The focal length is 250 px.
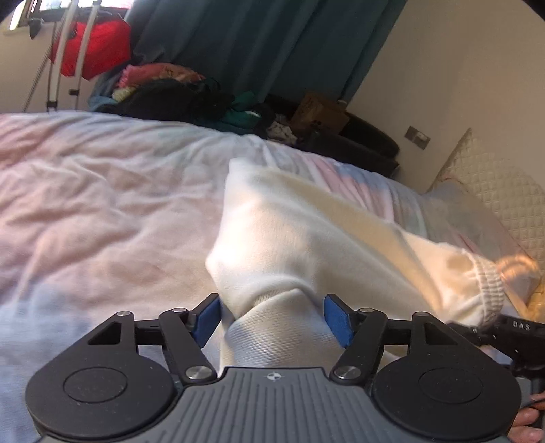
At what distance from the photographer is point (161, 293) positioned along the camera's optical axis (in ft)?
0.567

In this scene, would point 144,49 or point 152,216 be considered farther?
point 144,49

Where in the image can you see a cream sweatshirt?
(307, 235)

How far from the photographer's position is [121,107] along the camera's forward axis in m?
0.738

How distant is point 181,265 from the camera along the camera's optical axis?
0.200 m

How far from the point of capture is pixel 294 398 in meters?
0.053

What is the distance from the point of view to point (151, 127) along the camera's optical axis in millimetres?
349

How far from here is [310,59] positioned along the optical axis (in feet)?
4.416

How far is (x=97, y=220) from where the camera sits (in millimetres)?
191

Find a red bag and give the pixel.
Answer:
(95, 48)

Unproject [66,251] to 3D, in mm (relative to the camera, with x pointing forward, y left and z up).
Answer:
(156, 170, -10)

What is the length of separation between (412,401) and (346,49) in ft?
6.293

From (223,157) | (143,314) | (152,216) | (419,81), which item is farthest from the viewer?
(419,81)

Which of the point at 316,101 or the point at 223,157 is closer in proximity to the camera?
the point at 223,157

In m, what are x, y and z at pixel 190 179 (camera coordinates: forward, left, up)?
(0.298, 0.105, 0.074)

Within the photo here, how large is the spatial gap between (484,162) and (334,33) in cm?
120.8

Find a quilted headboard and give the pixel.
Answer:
(494,184)

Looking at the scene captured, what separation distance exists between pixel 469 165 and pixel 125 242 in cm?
144.9

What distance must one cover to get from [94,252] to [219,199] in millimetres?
157

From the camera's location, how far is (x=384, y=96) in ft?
4.692
